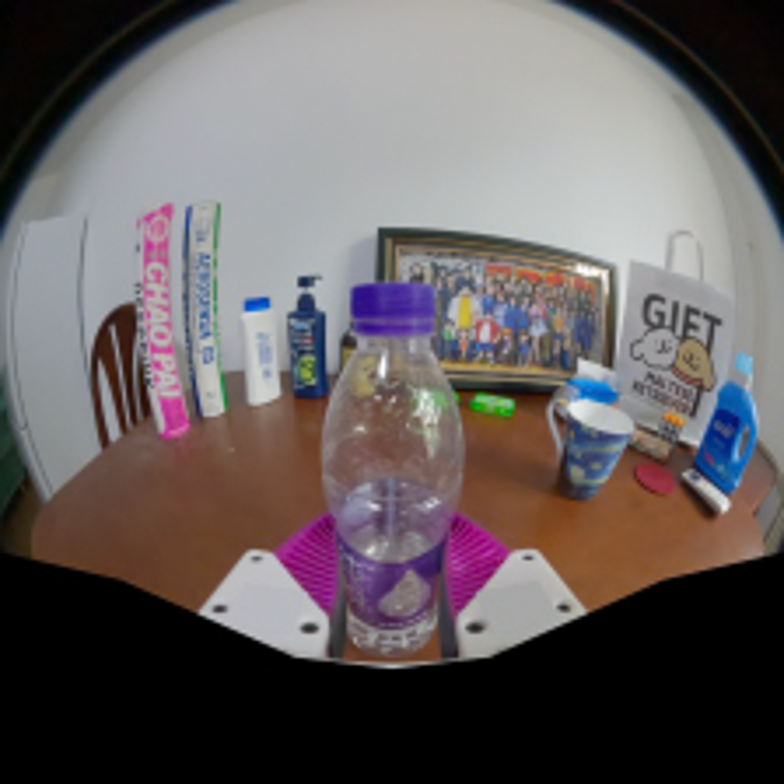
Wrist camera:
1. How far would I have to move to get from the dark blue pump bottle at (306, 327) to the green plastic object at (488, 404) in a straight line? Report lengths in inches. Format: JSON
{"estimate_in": 14.3}
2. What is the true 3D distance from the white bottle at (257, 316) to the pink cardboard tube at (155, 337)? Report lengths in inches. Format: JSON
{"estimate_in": 7.7}
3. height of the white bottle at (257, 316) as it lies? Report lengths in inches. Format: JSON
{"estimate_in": 7.5}
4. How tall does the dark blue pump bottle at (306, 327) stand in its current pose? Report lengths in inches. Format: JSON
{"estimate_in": 7.0}
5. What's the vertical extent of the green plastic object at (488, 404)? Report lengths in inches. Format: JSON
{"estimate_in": 0.9}
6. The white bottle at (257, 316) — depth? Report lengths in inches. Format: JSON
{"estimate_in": 19.6}
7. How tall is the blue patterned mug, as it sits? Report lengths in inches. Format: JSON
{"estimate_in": 4.2}
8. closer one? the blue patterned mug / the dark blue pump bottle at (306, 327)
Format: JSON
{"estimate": "blue patterned mug"}
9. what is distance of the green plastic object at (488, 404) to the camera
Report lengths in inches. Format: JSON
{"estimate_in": 21.6}
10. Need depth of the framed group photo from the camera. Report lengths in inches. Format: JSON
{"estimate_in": 24.8}
